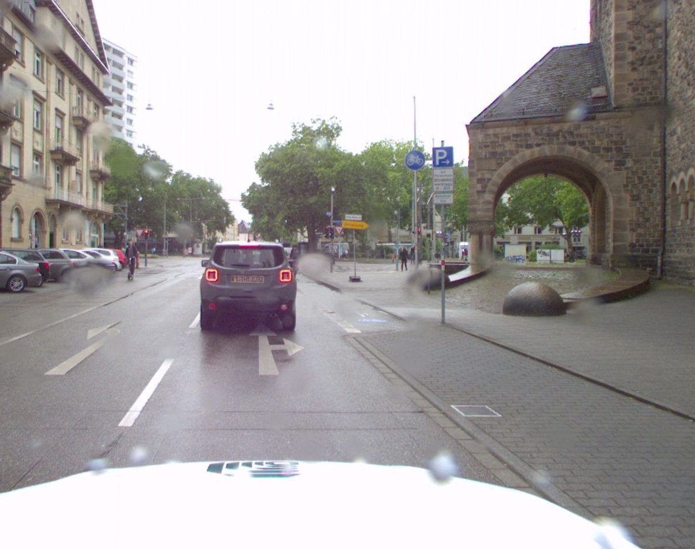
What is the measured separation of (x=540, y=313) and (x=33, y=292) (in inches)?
642

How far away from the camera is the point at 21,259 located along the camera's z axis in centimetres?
1799

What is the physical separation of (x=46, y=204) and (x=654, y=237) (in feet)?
114

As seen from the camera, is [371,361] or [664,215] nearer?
[371,361]

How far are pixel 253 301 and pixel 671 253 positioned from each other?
1938cm

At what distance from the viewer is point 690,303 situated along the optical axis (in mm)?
15471

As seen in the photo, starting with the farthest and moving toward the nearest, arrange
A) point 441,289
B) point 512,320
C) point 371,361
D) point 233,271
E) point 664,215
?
point 664,215, point 441,289, point 512,320, point 233,271, point 371,361

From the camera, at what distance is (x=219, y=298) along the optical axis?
9.75 metres

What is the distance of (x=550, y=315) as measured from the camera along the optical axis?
520 inches

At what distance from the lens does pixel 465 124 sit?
25601 millimetres

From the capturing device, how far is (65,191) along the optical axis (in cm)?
3997

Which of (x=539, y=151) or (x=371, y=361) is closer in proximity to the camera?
(x=371, y=361)

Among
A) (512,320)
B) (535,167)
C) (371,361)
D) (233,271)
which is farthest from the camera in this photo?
(535,167)

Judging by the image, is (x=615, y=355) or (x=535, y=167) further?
(x=535, y=167)

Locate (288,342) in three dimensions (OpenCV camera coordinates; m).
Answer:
(-1.08, 1.10, 9.34)

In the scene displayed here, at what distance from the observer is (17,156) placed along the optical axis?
31.3 m

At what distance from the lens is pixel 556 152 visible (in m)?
24.9

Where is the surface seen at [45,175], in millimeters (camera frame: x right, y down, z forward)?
(-21116, -6741, 35580)

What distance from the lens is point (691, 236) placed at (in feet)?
69.9

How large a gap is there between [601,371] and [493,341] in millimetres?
2290

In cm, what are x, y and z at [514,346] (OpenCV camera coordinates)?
(234, 104, 904)

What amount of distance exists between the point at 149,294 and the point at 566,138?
1786 centimetres

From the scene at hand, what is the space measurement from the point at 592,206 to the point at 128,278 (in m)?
24.0
